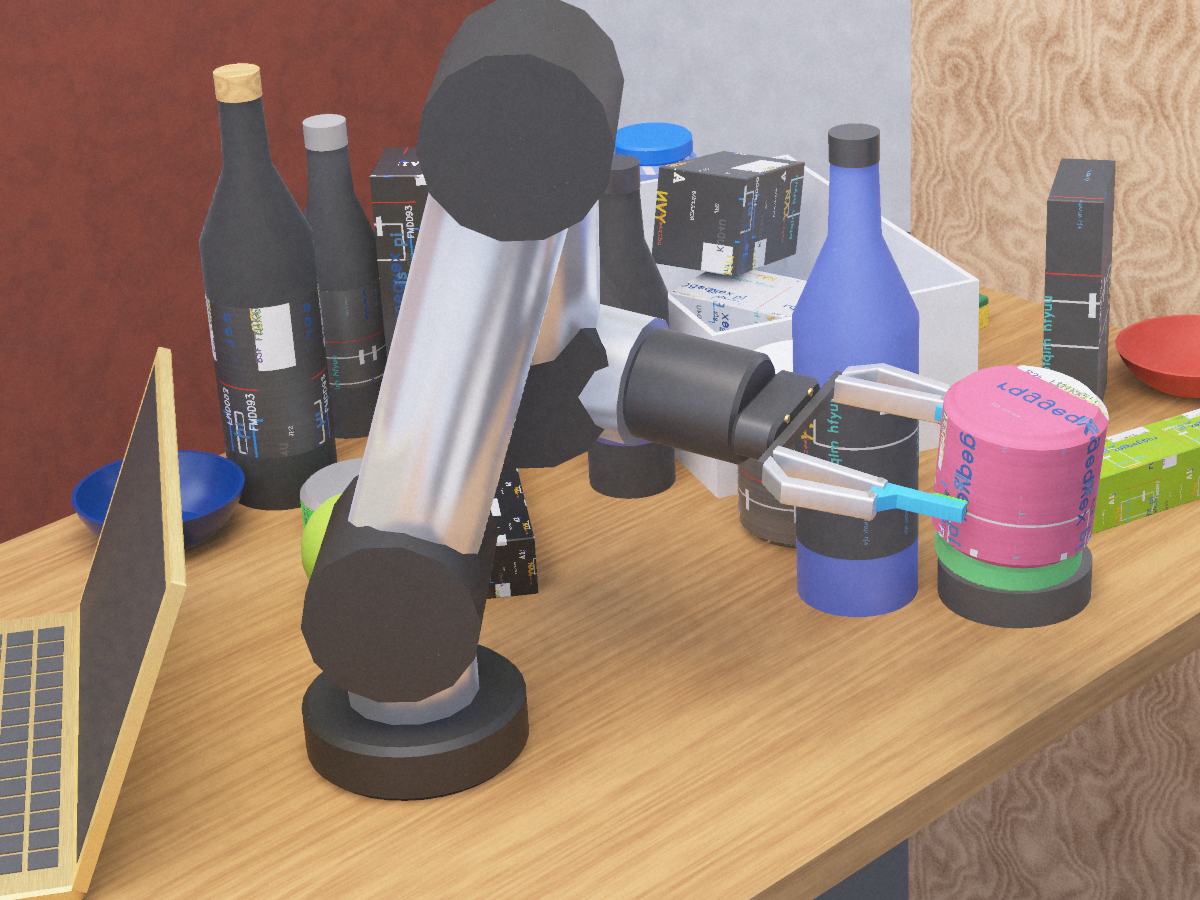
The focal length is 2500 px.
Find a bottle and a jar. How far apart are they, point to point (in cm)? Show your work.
Bottle: pixel (264, 309), depth ≈ 165.3 cm
Jar: pixel (1019, 475), depth ≈ 129.1 cm
Difference in the image plane ≈ 45.1 cm
Depth difference = 165.3 - 129.1 = 36.2 cm
Total distance = √(difference in the image plane² + depth difference²) = √(45.1² + 36.2²) = 57.8 cm
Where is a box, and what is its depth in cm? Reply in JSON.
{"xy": [1079, 271], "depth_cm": 170.9}
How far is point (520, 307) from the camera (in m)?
1.288
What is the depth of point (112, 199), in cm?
210.6
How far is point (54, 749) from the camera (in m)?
1.429
